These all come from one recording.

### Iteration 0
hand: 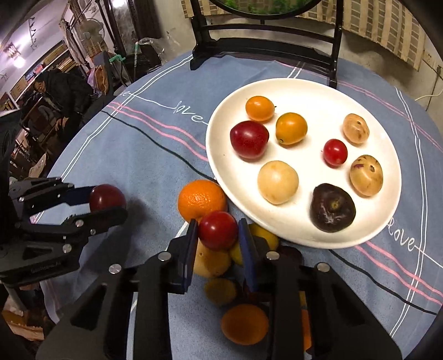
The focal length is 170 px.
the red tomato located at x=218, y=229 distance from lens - 11.1 centimetres
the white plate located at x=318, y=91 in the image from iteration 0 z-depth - 21.3 centimetres
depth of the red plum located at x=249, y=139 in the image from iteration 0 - 16.3 centimetres

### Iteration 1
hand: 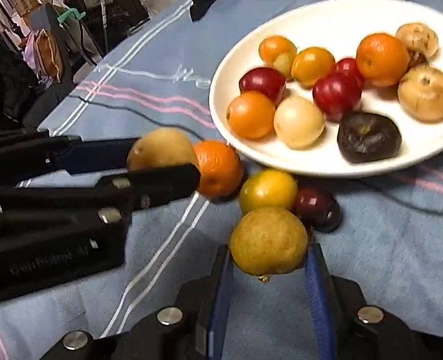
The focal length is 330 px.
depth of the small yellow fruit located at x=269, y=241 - 10.9 centimetres
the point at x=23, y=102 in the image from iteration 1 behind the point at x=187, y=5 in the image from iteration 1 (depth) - 104.3 centimetres
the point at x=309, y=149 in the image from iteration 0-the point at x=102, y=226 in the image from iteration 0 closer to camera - the point at x=102, y=226 in the image from iteration 0
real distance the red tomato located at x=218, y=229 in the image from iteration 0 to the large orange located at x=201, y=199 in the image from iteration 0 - 3.6 centimetres
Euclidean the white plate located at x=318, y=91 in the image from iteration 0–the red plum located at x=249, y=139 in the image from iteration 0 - 17.4 centimetres
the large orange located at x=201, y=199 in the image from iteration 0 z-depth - 14.0 centimetres
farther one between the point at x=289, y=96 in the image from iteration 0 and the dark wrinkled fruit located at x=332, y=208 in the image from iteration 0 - the point at x=289, y=96 in the image from iteration 0
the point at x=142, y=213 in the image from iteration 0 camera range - 18.2 centimetres
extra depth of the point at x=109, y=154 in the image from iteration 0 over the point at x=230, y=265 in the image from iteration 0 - 11.0 centimetres
